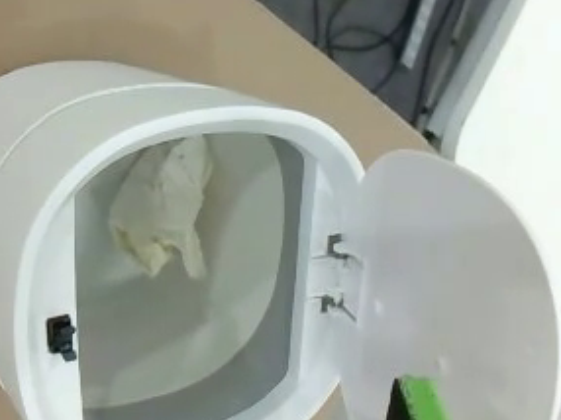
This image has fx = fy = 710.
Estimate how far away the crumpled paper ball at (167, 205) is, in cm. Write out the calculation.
Actual size: about 4.2 cm
Endpoints: (111, 201), (201, 208)
Size in the image = sqrt((201 - 111)^2 + (208 - 201)^2) = 90 px
Depth = focal length * actual size / size in the image = 710 * 4.2 / 90 = 33.1 cm
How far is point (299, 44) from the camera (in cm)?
38.0
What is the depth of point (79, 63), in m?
0.29
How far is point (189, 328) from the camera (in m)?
0.33
